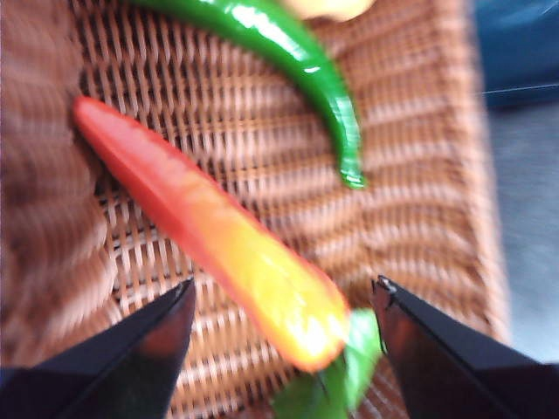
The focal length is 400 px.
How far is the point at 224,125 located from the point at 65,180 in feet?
0.233

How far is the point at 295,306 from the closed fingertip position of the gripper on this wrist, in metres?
0.022

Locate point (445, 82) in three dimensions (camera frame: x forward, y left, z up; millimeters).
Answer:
(179, -72, 58)

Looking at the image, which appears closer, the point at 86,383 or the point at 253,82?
the point at 86,383

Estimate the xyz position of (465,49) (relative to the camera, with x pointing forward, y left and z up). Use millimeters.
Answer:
(175, -79, 71)

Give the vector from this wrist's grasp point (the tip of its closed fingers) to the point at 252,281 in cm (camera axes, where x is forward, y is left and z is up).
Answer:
(1.9, 1.3, 0.0)

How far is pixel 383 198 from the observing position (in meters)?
0.211

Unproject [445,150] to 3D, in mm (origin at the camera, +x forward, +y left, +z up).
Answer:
(185, -74, 28)

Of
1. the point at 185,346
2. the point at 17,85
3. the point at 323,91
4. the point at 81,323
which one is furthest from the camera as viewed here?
the point at 323,91

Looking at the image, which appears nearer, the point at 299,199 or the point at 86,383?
the point at 86,383

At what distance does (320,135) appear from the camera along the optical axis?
8.08 inches

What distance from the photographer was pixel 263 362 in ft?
0.668

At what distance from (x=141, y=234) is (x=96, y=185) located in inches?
1.09

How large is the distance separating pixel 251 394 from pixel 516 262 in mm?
191

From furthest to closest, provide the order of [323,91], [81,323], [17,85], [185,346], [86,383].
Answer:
[323,91] > [81,323] > [17,85] > [185,346] > [86,383]

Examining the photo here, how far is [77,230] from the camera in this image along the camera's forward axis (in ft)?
0.497

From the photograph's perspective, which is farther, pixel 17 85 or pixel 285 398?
pixel 285 398

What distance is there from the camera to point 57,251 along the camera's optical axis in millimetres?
139

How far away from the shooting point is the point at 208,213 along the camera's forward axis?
15.1 cm

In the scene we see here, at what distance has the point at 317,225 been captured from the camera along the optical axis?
8.11 inches

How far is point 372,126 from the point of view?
207mm

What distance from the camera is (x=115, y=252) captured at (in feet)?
0.570

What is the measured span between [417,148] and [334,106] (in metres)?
0.046

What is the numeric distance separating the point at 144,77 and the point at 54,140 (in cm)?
4.8

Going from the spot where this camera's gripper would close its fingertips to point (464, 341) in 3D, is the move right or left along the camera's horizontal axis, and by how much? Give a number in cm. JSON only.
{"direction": "right", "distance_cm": 3.2}

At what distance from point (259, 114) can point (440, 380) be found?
6.20 inches

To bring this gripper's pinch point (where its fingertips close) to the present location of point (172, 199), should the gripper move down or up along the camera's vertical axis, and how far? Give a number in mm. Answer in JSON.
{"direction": "up", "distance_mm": 31}
